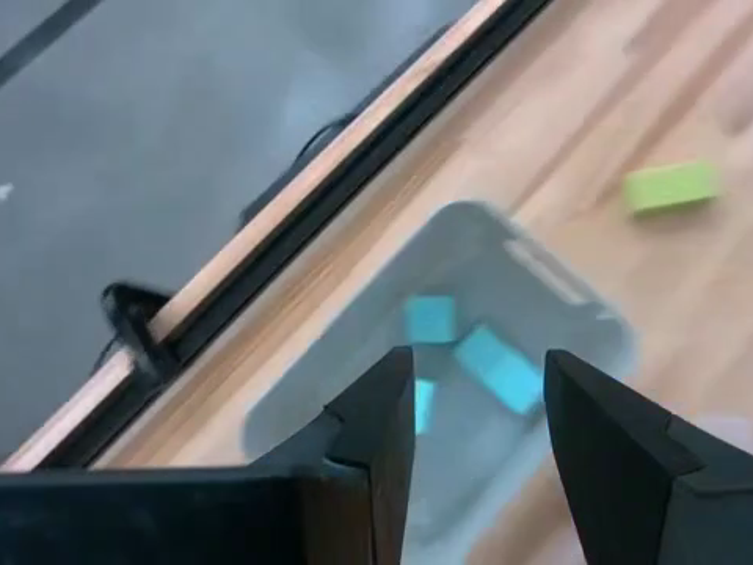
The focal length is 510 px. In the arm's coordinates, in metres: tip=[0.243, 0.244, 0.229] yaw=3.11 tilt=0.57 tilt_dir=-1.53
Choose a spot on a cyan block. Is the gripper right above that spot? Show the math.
Cyan block: at (488, 358)
Spot straight below the gripper: (481, 394)
Error right in the picture ≈ 0.005 m
Error up in the picture ≈ 0.023 m
Picture right, in the arm's axes = (cos(yaw), sin(yaw)) = (cos(3.11), sin(3.11)) = (-1.000, 0.032)
Picture up, in the arm's axes = (-sin(yaw), cos(yaw)) = (-0.032, -1.000)
Move = error right · picture right + error up · picture up = 0.005 · (-1.000, 0.032) + 0.023 · (-0.032, -1.000) = (-0.006, -0.023) m
New position = tip + move = (0.243, 0.244) + (-0.006, -0.023) = (0.237, 0.221) m
Distance to move = √((-0.006)² + (-0.023)²) = 0.024 m
Lined up (within 0.02 m)? 0.024 ≥ 0.02, so no
